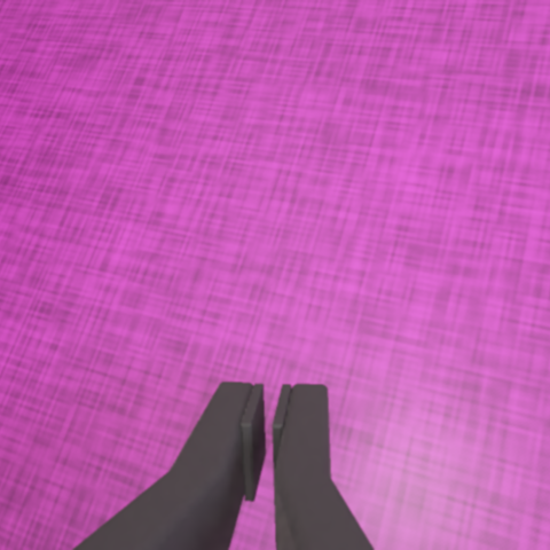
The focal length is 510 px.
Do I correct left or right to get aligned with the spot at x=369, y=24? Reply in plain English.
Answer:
Horizontally, the spot at x=369, y=24 is offset from the gripper to the right.
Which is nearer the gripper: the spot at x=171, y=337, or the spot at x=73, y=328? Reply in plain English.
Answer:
Between the spot at x=171, y=337 and the spot at x=73, y=328, my fingertips are closest to the spot at x=171, y=337.
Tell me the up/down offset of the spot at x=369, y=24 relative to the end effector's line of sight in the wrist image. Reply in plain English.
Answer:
Seen from the wrist camera, the spot at x=369, y=24 sits off the gripper axis vertically, at 3.9 in up.
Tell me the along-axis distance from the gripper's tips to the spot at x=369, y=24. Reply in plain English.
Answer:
The fingertips would draw even with the spot at x=369, y=24 after a forward move of 3.4 in.
